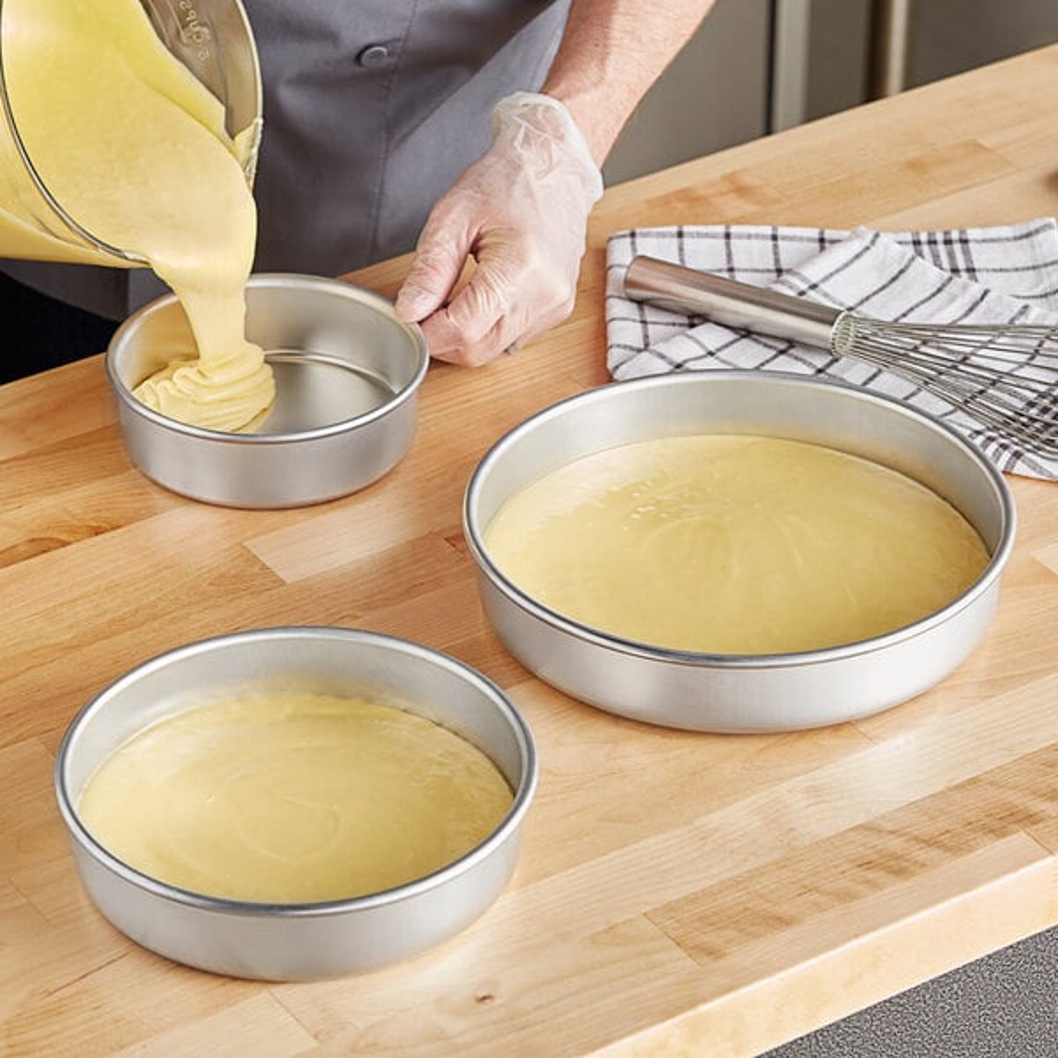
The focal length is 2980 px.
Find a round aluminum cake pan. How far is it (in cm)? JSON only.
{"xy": [739, 674], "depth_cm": 129.1}
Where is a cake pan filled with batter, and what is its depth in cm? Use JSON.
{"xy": [739, 547], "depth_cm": 141.2}
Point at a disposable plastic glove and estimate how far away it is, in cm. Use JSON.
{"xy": [506, 237], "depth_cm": 162.3}
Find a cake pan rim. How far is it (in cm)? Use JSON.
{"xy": [737, 660], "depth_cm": 128.5}
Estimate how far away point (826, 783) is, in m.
1.311
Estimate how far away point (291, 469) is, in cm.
147.2
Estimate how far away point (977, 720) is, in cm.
134.5
